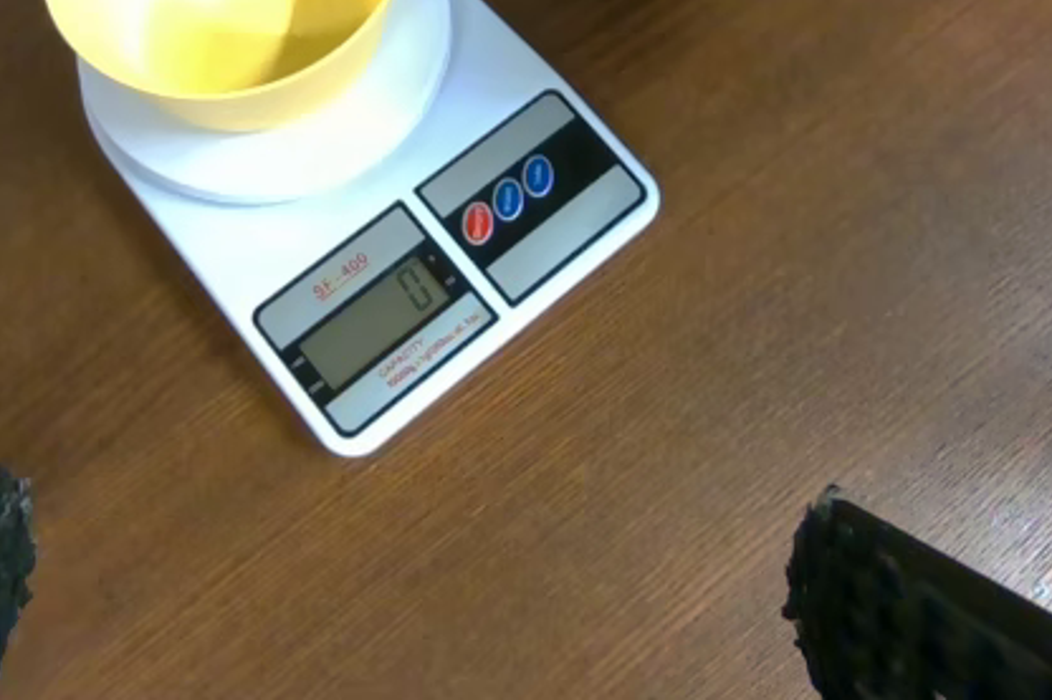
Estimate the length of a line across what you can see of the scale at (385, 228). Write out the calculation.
Physical size ≈ 15.1 cm
Edge pixels: (198, 280), (510, 30)
Size in pixels = √((510 - 198)² + (280 - 30)²) = 400 px
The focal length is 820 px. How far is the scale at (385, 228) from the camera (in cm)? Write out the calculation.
Depth = focal length · physical size / size in pixels = 820 · 15.1 / 400 = 31.0 cm
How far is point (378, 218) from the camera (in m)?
0.30
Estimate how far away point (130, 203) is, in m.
0.33
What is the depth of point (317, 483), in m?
0.29
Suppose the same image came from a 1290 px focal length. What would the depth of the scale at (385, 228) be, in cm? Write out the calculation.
Depth = focal length · physical size / size in pixels = 1290 · 15.1 / 400 = 48.7 cm
